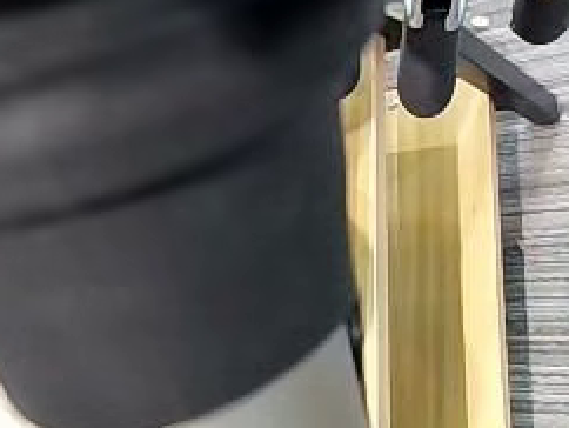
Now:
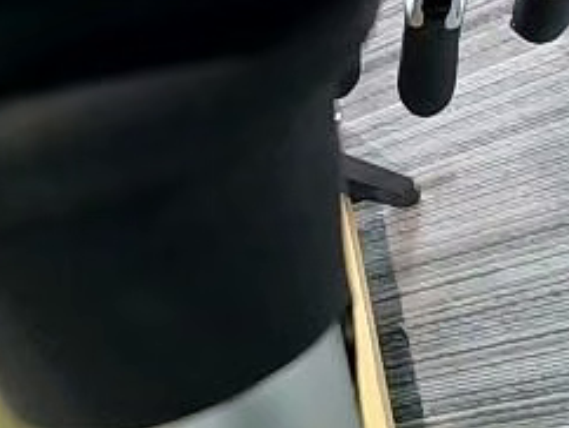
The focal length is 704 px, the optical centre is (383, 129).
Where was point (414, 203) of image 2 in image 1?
[554, 122]
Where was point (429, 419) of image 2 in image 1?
[533, 338]
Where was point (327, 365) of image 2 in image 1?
on the gripper
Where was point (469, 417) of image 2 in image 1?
out of view
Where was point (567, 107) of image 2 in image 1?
out of view
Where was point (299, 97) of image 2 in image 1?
on the gripper
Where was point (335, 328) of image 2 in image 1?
on the gripper
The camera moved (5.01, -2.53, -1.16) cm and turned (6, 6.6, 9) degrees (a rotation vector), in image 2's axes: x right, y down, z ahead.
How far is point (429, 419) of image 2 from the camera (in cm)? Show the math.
In image 1: (533, 338)
Lens distortion: small
Without the rotation = (533, 338) rotated by (-6, -6.6, -9) degrees = (491, 395)
Parallax in x = 491 - 429 = 62 px
Pixels from centre = 491 - 383 = 108 px
Depth = (focal length × move right - pixels from centre × move ahead) / parallax = (704 × 5.01 - 108 × (-1.16)) / 62 = (3527.04 - (-125.28)) / 62 = 3652.32 / 62 = 58.9 cm
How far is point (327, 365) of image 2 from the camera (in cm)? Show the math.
In image 1: it moves with the camera, so can't triangulate
Depth ≈ 6.2 cm
